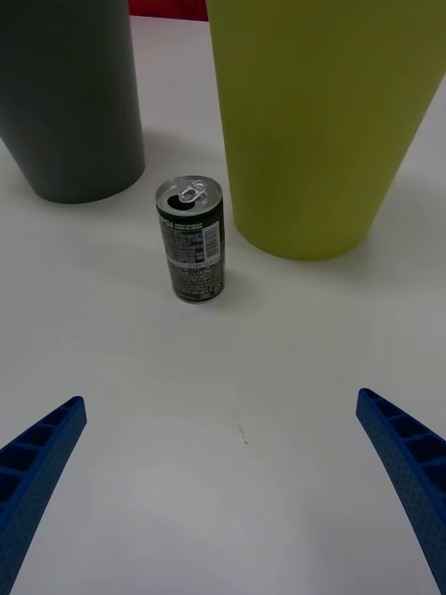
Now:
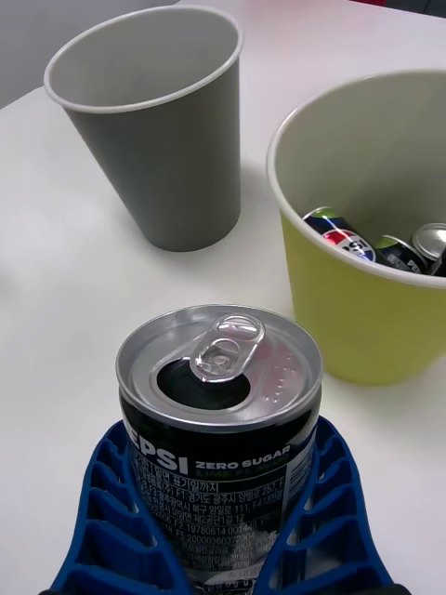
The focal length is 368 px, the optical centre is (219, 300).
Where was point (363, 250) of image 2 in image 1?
hidden
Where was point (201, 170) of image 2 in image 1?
[103, 80]
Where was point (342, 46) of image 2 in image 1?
[192, 45]
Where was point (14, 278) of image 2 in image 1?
out of view
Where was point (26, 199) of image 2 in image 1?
out of view
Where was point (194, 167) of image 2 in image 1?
[96, 74]
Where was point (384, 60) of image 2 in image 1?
hidden
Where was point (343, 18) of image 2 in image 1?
[185, 30]
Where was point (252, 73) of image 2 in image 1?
hidden
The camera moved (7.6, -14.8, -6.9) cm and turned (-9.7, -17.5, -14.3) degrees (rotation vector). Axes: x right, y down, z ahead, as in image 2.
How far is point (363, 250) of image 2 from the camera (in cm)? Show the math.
Match in image 1: hidden, so can't triangulate
Depth ≈ 27.8 cm
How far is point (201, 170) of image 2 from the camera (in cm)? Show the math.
Match in image 1: (103, 80)
Lens distortion: small
Corrected for the turn = (103, 80) rotated by (9.7, 17.5, 14.3) degrees = (282, -18)
Shift in y = -18 − 170 = -188 px
Pixels from centre = -18 − 300 = -318 px
Depth = (focal length × move down − pixels from centre × move ahead) ÷ shift = (368 × (-14.8) − (-318) × (-6.9)) ÷ (-188) = (-5446.4 − 2194.2) ÷ (-188) = -7640.6 ÷ (-188) = 40.6 cm
